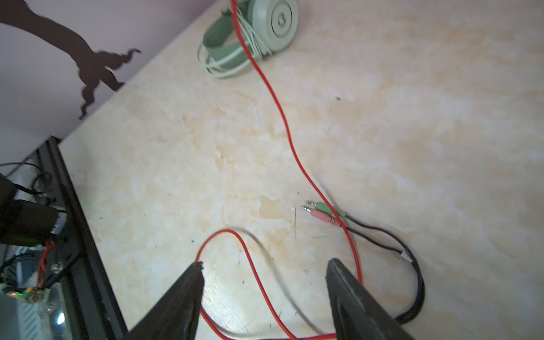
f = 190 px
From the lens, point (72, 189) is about 39.4 cm away.
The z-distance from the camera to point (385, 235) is 20.3 cm.
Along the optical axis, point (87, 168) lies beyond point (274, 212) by 15.8 cm.
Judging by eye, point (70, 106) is 52.5 cm from the camera.
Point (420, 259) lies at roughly 18.7 cm from the camera.
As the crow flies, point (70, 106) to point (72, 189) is 27.2 cm.
